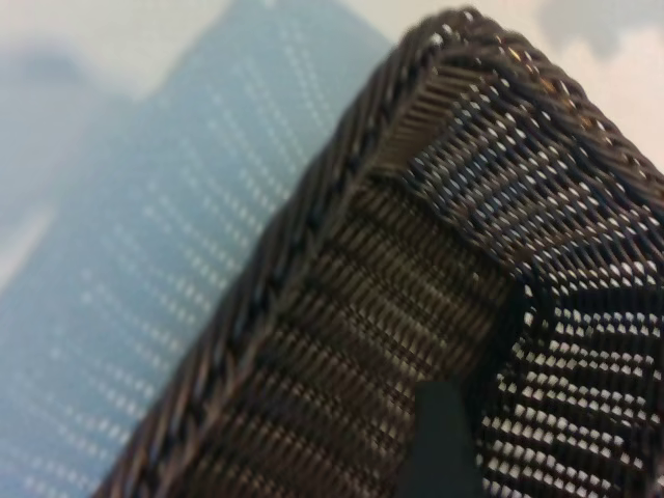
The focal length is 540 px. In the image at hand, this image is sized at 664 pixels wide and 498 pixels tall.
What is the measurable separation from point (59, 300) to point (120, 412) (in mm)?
39

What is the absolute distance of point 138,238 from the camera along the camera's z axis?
6.61 inches

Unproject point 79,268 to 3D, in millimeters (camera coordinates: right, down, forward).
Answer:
(-77, 10, 160)

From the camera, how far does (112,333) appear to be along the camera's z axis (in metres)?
0.165

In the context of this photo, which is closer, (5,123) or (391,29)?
(5,123)

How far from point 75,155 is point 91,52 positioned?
3.2 cm

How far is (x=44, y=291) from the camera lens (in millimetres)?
156

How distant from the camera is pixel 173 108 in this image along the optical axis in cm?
17.3

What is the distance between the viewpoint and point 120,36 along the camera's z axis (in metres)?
0.166

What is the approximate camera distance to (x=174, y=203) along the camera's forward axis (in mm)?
173

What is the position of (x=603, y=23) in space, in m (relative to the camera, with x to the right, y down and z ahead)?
(0.137, -0.110, 0.280)

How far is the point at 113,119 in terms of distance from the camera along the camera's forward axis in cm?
16.5

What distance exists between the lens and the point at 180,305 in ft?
0.570

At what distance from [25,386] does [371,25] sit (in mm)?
171

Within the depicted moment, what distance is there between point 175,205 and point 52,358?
0.187 ft

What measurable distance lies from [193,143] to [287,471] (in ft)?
0.377

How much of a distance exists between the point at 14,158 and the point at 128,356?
0.067m

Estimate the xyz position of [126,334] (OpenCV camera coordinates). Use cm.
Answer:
(-6.6, 3.1, 16.7)

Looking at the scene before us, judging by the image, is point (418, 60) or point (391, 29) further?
point (391, 29)

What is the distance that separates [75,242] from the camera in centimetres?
15.9
